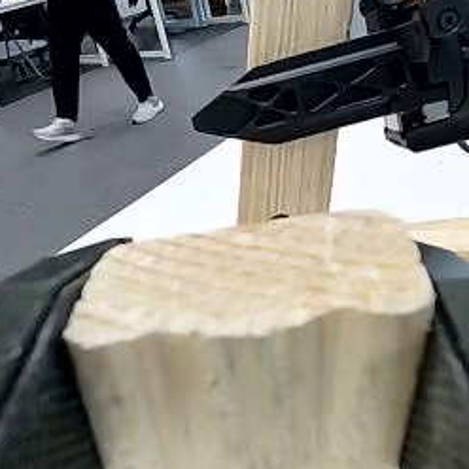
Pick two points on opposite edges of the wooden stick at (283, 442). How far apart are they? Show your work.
Physical size ≈ 4.0 cm
Opposite edges: (97, 442), (401, 442)
Size in the image = 401 - 97 = 304 px
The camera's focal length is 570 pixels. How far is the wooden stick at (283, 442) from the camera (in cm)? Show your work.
Depth = focal length * physical size / size in the image = 570 * 4.0 / 304 = 7.5 cm
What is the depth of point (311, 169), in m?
0.23
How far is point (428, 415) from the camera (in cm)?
7.0
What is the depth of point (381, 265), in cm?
7.6
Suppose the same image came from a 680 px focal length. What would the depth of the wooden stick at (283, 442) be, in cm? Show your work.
Depth = focal length * physical size / size in the image = 680 * 4.0 / 304 = 8.9 cm
